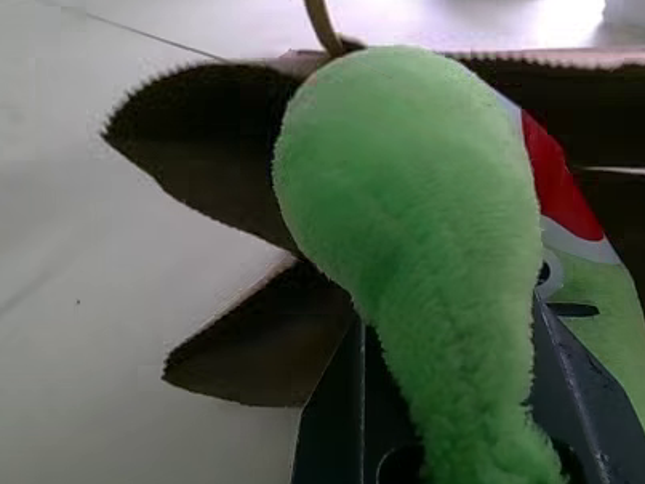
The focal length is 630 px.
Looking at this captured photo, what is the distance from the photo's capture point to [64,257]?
0.312 metres

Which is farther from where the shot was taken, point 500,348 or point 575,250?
point 575,250

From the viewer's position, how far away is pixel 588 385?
65mm

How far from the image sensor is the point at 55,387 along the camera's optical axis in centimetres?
26.0

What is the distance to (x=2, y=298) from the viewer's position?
0.975 feet

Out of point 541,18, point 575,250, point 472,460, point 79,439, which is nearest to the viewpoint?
point 472,460

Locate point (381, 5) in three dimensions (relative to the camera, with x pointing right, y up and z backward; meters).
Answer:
(0.047, 0.185, -0.490)

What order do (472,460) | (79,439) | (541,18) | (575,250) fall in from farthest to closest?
(541,18) > (79,439) > (575,250) > (472,460)

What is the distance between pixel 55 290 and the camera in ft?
0.976

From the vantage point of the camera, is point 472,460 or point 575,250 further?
point 575,250

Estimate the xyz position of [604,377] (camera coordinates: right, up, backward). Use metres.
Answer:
(0.031, -0.015, -0.067)

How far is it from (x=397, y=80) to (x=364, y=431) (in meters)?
0.042

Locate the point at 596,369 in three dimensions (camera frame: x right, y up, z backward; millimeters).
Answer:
(31, -14, -68)

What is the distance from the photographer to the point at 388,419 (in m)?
0.062

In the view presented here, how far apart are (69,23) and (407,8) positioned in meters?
0.268

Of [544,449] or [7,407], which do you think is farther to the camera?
[7,407]

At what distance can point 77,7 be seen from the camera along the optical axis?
54.2 cm

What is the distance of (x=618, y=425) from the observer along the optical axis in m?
0.062

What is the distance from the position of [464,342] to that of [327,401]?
1.7 centimetres

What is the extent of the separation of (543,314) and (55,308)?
0.850ft

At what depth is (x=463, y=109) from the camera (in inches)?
2.97
